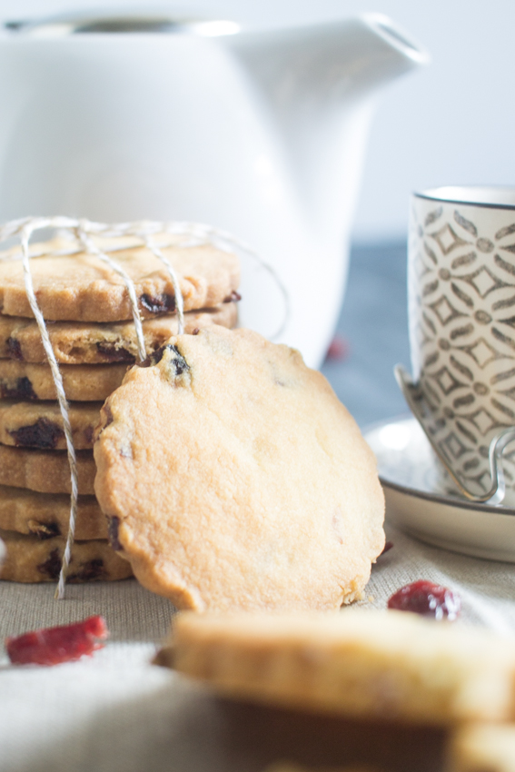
Would you mind estimating how wide the cookie in foreground at <238, 479> is?
Approximately 67 millimetres

What does the teapot spout measure across?
Approximately 60 millimetres

What's the z-distance of the dried cranberry piece at <57, 643> from the camera?
Approximately 220 millimetres

